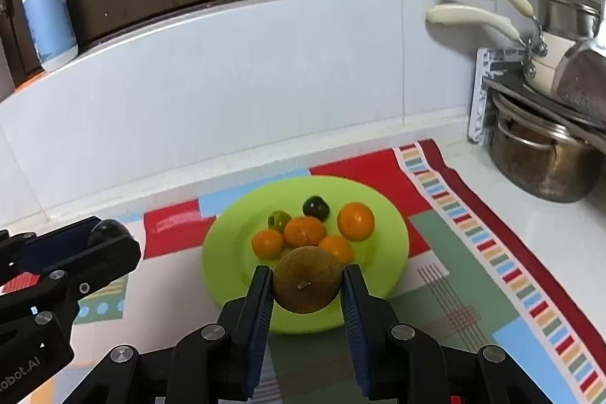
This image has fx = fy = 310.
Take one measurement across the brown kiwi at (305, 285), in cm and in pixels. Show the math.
Actual span ≈ 2.6 cm
Opposite edges: (302, 313), (311, 246)
Span in pixels = √((311 − 302)² + (313 − 246)²) = 68 px
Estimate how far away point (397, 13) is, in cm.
34.6
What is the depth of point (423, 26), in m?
0.363
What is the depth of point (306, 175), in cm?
41.4
